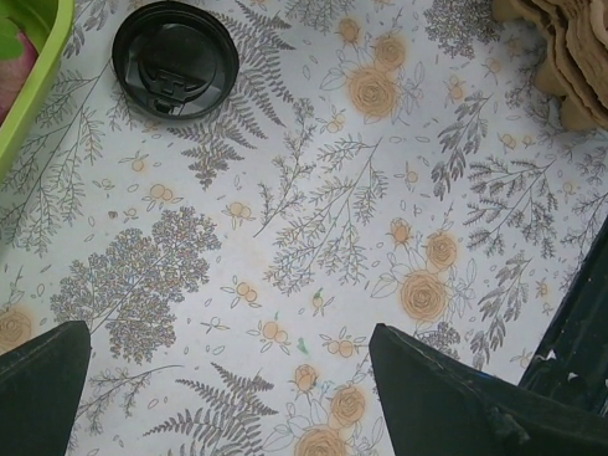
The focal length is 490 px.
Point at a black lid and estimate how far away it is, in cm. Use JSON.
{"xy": [174, 54], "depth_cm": 36.8}
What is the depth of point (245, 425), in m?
0.35
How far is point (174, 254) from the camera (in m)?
0.36
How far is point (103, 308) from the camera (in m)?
0.34
